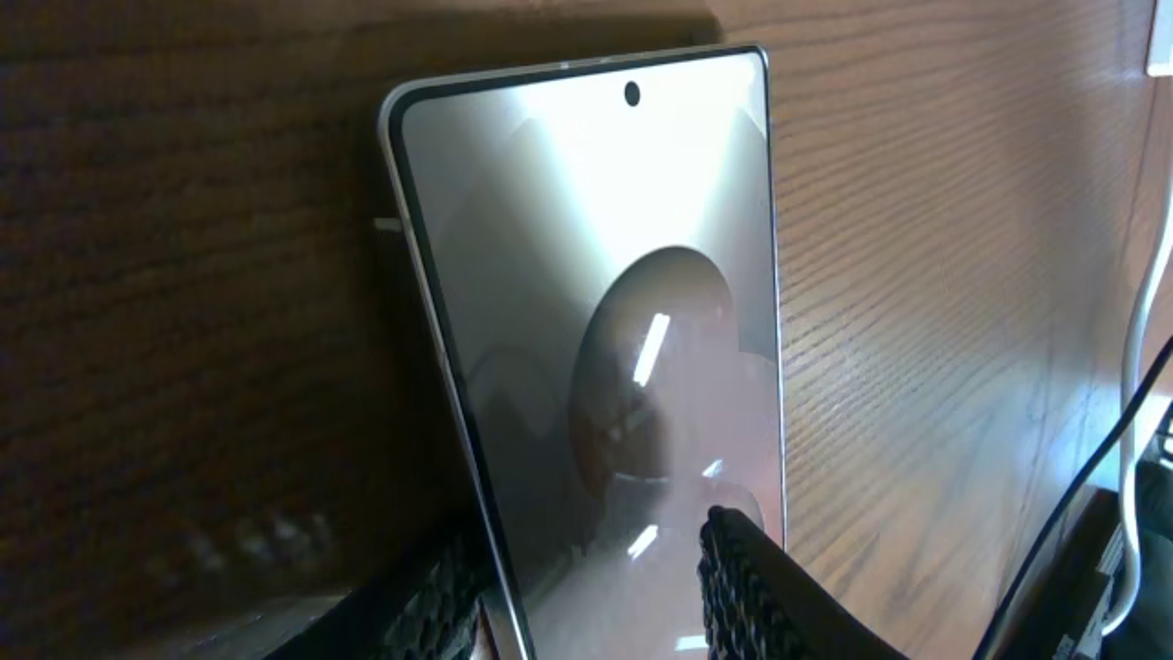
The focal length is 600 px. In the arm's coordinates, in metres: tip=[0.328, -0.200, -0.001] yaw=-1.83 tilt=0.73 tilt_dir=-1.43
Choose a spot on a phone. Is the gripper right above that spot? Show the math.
Phone: pixel (580, 167)
Going straight down, the gripper lands at: (567, 529)
Gap right in the picture ~ 0.002 m
Gap up in the picture ~ 0.058 m
Picture right, in the arm's axes = (cos(yaw), sin(yaw)) = (cos(-1.83), sin(-1.83)) = (-0.256, -0.967)
Picture up, in the arm's axes = (-sin(yaw), cos(yaw)) = (0.967, -0.256)
Move = gap right * picture right + gap up * picture up = 0.002 * (-0.256, -0.967) + 0.058 * (0.967, -0.256) = (0.056, -0.017) m
New position = tip + move = (0.328, -0.200) + (0.056, -0.017) = (0.384, -0.217) m
Length of the move = sqrt(0.056**2 + (-0.017)**2) = 0.059 m
Lined up (within 0.02 m)? 0.059 >= 0.02, so no
